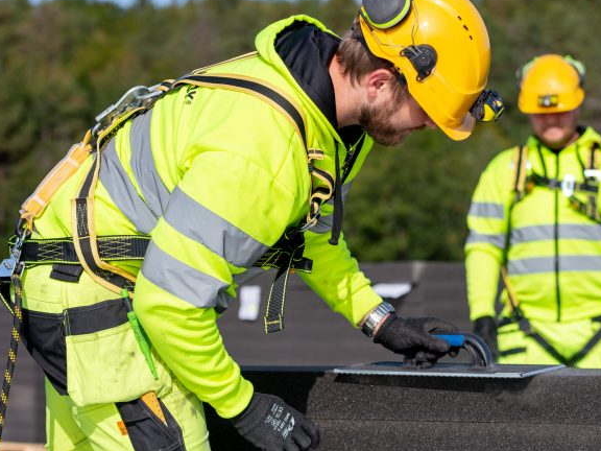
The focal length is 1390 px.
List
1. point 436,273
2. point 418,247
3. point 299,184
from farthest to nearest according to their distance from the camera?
point 418,247 → point 436,273 → point 299,184

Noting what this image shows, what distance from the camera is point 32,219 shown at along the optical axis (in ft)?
12.0

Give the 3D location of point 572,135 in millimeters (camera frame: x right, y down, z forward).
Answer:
(1252, -415, 6355)

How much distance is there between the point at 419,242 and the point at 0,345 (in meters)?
67.3

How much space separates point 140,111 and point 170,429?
0.83 meters

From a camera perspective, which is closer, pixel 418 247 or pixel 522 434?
pixel 522 434

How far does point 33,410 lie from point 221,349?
8.81 meters

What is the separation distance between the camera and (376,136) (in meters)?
3.63

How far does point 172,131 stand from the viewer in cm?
342

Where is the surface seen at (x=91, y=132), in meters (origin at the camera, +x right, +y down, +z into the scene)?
(-0.56, -0.25, 3.73)

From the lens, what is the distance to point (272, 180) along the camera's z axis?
10.5 ft

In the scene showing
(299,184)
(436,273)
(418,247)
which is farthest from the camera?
(418,247)

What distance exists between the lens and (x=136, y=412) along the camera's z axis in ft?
11.2

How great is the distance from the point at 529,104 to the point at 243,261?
3314mm

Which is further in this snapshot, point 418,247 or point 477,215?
point 418,247

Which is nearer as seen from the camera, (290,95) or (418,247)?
(290,95)

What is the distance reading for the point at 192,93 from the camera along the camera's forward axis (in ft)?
11.4

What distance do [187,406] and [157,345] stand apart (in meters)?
0.30

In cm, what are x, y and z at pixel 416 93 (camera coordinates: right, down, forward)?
(29, -33, 349)

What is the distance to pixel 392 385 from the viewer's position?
12.1ft

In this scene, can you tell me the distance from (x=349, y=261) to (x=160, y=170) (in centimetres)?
85

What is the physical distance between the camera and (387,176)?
78969 mm

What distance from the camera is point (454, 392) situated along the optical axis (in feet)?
11.9
